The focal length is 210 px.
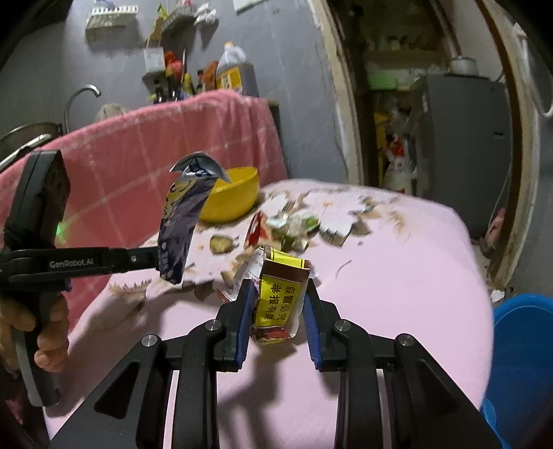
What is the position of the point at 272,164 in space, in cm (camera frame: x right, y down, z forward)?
(-0.5, -19.9, 62.3)

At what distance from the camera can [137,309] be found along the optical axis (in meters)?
0.180

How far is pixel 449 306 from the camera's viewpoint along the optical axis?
0.108m

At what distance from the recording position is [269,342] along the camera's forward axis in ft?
0.360

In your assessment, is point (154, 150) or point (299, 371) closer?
point (299, 371)

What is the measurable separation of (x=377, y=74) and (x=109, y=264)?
1.889 meters

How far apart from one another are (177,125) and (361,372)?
450 millimetres

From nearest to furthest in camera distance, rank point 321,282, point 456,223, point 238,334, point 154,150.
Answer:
point 238,334 < point 321,282 < point 456,223 < point 154,150

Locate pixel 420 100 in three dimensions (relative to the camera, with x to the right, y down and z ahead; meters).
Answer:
(0.750, -0.664, 0.740)

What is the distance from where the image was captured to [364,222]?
0.733ft

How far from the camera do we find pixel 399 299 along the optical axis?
13.1cm

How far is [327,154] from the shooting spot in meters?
0.665

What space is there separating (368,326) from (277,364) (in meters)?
0.064

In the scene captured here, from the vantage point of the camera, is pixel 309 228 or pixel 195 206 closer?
pixel 195 206

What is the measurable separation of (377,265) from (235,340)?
146mm

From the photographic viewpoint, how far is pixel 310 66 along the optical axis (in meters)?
0.529

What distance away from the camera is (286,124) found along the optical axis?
0.675 meters
